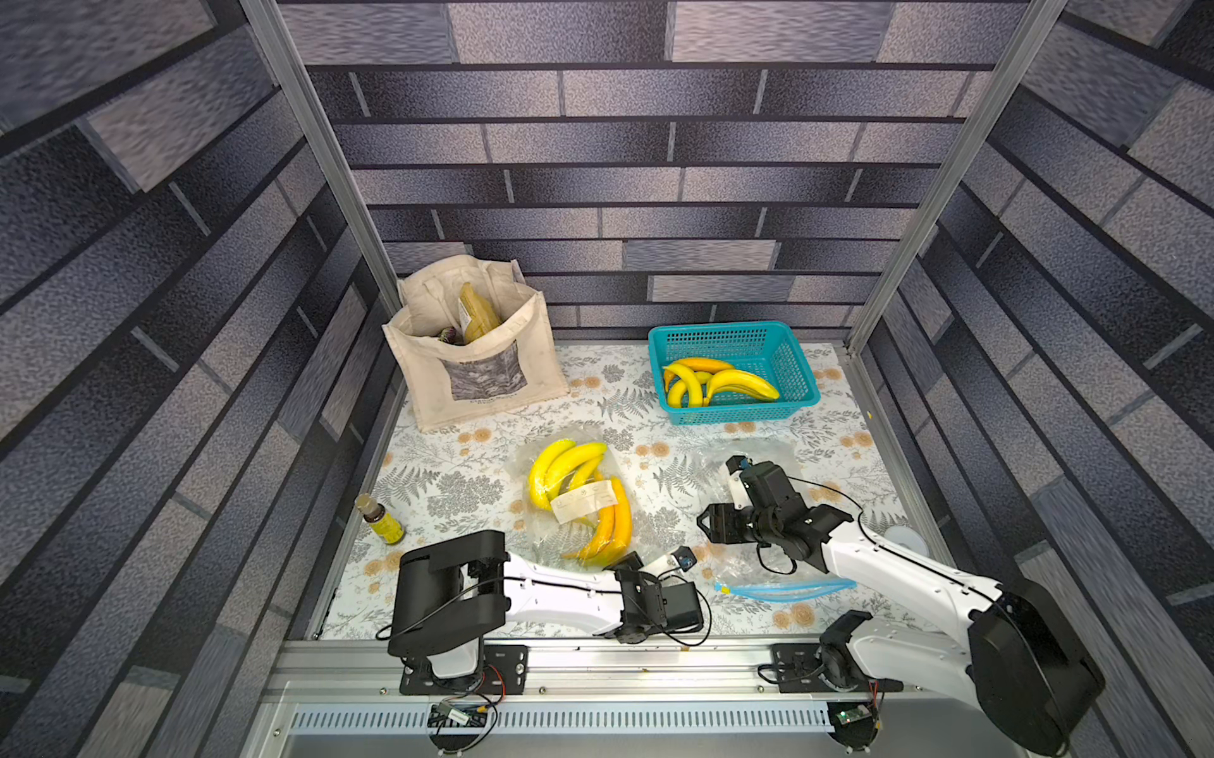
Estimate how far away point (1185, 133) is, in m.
0.54
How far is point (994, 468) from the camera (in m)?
0.81
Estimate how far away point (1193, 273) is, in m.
0.53
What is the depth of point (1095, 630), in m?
0.65
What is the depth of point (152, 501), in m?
0.55
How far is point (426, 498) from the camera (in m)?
0.96
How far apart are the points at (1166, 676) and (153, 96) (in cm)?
141.2
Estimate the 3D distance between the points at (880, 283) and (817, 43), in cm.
56.1
